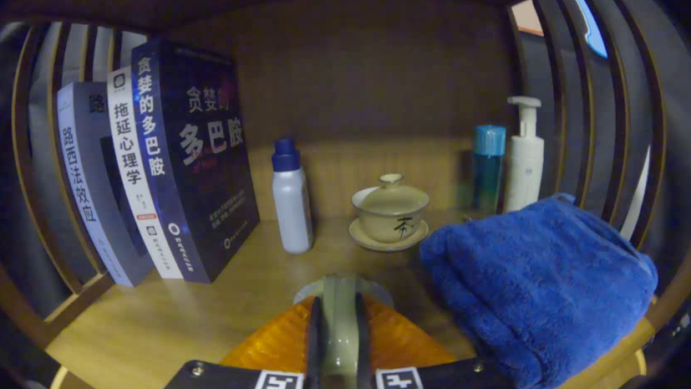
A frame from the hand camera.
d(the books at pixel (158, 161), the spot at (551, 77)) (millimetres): 428
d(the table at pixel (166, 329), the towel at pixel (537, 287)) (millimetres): 266
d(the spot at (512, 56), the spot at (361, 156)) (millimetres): 292
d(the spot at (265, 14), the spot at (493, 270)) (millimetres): 405
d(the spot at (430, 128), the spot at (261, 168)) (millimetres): 234
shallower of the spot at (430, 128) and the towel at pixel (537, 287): towel at pixel (537, 287)
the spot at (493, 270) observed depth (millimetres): 143
